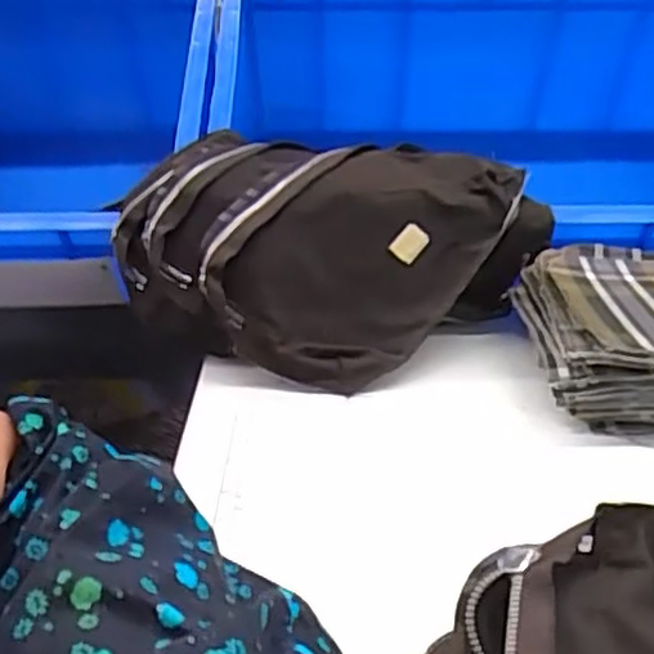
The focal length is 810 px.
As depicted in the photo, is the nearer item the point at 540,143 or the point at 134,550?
the point at 134,550

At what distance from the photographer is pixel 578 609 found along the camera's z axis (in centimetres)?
30.8

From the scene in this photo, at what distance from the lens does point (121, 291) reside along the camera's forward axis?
63.0 cm

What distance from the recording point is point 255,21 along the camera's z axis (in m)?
0.827

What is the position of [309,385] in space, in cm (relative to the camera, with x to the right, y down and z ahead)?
(-1.1, 3.8, 52.2)

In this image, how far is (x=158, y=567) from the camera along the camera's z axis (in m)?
0.285

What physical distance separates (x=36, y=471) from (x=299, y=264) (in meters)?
0.276

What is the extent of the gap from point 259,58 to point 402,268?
1.348 ft

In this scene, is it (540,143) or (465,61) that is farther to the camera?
(540,143)

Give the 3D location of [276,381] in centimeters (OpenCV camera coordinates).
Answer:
(-3.3, 3.6, 52.6)

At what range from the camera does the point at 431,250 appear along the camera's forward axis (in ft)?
1.859

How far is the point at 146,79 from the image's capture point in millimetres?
836

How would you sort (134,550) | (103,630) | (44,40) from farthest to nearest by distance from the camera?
(44,40) → (134,550) → (103,630)

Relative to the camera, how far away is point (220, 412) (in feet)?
1.754

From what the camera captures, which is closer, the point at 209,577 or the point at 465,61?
the point at 209,577

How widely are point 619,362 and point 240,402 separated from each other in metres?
0.238

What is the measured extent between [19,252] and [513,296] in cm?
36.9

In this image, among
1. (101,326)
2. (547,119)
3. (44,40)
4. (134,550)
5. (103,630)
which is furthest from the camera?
(547,119)

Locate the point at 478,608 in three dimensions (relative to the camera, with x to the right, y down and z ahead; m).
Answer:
(0.058, 0.108, 0.306)

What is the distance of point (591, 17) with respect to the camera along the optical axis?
84.1 cm

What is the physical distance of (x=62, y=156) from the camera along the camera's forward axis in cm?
87.5

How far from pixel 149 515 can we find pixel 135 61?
63.4 centimetres

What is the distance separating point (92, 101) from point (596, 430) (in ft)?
2.088
